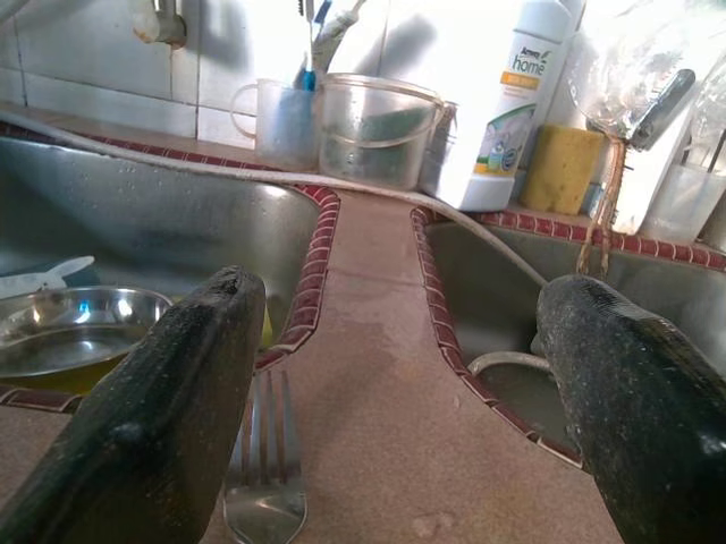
Question: how far is it the point at (116, 39) to the point at (53, 22)
Use cm. Round it. Number only.
Answer: 6

Question: Guess how far the point at (157, 59) is from the lens. Use cm. Round it. Number only.
Answer: 48

Question: Out of the point at (53, 22) and the point at (480, 450), which is closer in?
Answer: point at (480, 450)

Question: the point at (116, 39) vs the point at (267, 423), which is further away
Answer: point at (116, 39)

Question: Of the point at (138, 245) and the point at (31, 416), which sits deeper in the scene?
Answer: point at (138, 245)

Question: Give an estimate of the distance between the point at (138, 245) and the point at (267, 423). Use cm. Round it. Number only.
Answer: 38

Question: Judging from the image, how far is the point at (157, 59) from the point at (31, 416) (cm)? Round it. Number only.
Answer: 44

